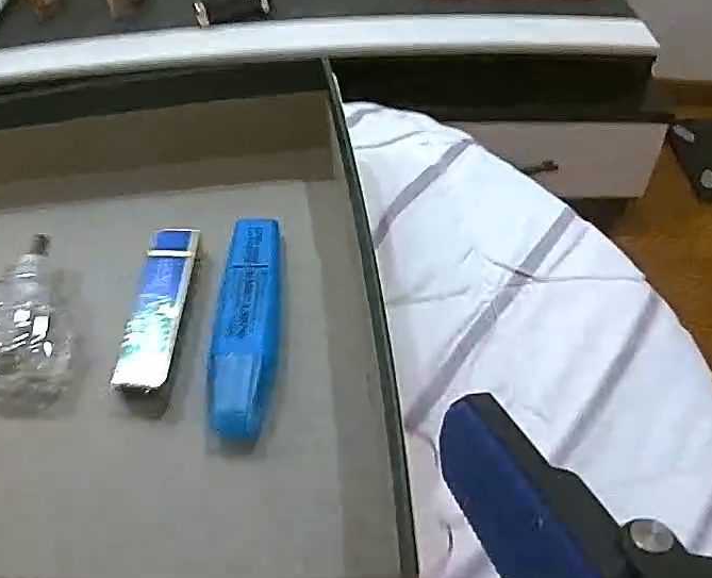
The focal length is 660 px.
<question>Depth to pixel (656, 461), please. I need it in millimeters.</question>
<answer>About 236 mm.</answer>
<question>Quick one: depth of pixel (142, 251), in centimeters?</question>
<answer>That's 29.3 cm.</answer>
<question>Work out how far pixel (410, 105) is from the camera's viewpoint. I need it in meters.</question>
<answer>Its depth is about 1.043 m.</answer>
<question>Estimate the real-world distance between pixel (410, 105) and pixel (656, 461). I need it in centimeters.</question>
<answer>88.4 cm</answer>
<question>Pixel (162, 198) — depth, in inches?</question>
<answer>Maybe 12.4 in.</answer>
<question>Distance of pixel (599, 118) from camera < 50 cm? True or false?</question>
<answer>False.</answer>
